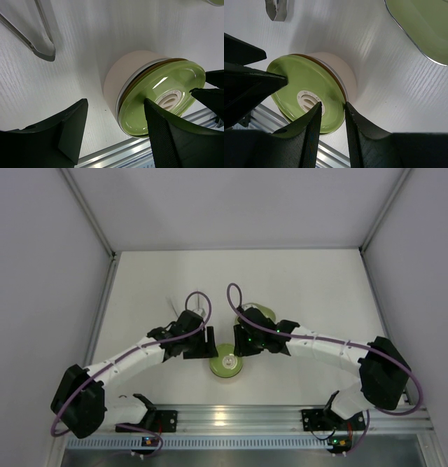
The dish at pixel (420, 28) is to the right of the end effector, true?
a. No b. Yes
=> b
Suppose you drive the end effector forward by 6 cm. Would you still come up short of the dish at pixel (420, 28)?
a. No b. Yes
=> b
